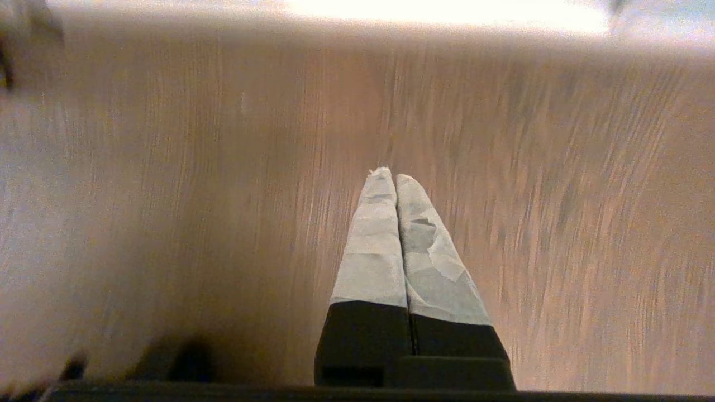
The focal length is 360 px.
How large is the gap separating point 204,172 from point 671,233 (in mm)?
765

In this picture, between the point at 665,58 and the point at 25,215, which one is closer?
the point at 665,58

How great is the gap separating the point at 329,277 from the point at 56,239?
50.4cm

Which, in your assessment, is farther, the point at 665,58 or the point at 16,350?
the point at 16,350

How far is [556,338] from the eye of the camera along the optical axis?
0.59m

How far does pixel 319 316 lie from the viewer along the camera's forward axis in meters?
0.61

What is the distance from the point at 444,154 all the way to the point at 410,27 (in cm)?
19.6

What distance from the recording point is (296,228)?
23.91 inches

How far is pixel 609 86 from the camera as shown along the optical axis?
0.55 metres

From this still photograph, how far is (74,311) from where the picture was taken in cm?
65.2

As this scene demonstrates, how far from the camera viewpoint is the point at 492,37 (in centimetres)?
52.5

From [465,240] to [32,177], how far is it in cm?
76.8

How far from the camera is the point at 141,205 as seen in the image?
62.5cm

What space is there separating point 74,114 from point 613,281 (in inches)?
37.45

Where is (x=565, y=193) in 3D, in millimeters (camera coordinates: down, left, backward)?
(-16, -327, -570)

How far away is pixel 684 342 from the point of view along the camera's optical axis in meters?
0.57

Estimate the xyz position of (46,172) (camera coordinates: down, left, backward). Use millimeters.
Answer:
(-55, 559, -633)

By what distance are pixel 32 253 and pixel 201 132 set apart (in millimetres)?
396

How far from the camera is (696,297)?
56.7cm

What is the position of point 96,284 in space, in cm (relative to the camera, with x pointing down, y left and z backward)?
(14.7, 47.6, -64.4)
